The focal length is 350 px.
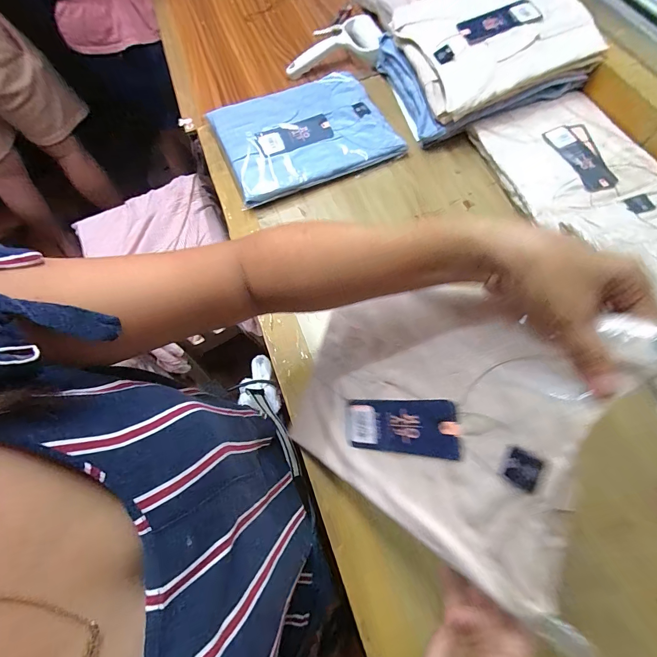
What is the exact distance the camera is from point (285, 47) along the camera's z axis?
0.898 m

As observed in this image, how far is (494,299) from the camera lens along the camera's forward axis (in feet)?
0.806

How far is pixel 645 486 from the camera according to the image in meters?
0.369

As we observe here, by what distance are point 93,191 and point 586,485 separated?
5.578 feet

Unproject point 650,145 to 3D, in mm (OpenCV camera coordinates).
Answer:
(473, -269, 509)

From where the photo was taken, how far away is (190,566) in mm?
184

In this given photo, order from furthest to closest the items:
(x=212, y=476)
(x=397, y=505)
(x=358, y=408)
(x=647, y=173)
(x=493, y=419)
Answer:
(x=647, y=173) > (x=358, y=408) > (x=397, y=505) > (x=493, y=419) > (x=212, y=476)

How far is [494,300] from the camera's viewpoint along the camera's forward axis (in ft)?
0.806

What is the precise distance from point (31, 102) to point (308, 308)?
4.624 feet

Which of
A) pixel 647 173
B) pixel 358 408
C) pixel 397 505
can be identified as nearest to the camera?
pixel 397 505

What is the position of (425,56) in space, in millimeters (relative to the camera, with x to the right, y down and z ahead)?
(149, -417, 530)

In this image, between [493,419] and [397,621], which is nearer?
[493,419]

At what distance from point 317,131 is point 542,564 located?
23.30 inches

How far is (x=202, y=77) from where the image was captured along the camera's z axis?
3.428 feet

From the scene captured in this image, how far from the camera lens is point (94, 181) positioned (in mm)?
1333

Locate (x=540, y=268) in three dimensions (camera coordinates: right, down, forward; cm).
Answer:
(11.4, -3.2, 18.6)

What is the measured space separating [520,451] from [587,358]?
7.5cm

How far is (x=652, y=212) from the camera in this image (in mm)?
411

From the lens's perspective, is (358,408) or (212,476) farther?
(358,408)

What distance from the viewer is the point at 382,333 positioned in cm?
33.0

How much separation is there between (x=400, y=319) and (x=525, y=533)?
18.0cm

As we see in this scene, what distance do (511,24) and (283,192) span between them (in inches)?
16.71

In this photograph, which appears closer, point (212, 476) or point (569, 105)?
point (212, 476)
